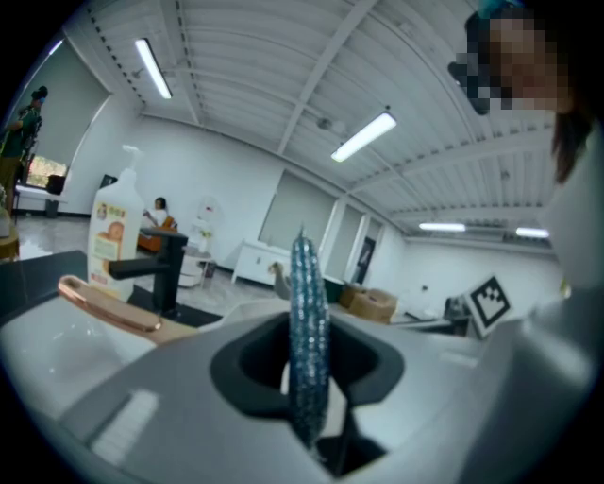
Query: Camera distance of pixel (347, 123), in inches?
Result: around 65 in
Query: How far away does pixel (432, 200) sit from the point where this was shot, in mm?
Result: around 2447 mm
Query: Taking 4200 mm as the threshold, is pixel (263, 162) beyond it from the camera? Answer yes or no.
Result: no
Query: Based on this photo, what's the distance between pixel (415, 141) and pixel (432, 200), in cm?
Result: around 172 cm
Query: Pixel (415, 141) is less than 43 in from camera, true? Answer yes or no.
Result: no
